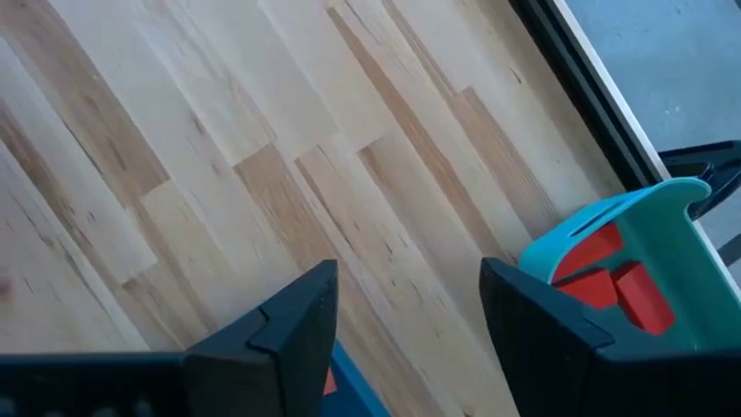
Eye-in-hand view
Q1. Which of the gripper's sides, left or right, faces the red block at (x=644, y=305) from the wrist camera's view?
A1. right

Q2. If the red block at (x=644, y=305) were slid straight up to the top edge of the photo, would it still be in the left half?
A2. no

